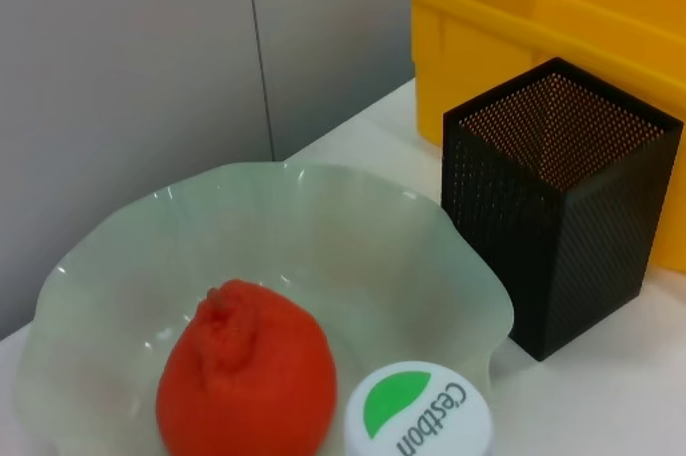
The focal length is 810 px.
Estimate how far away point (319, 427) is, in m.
0.351
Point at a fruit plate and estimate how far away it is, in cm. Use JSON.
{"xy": [354, 246], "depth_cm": 42.2}
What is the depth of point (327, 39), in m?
0.592
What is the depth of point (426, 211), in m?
0.401
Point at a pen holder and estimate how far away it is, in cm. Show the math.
Pixel: (558, 164)
Edge pixels: (515, 77), (632, 296)
Span in the image = sqrt((632 - 515)^2 + (296 - 77)^2) = 248 px
Actual span ≈ 12.6 cm
Depth = focal length * actual span / span in the image = 810 * 12.6 / 248 = 41.2 cm
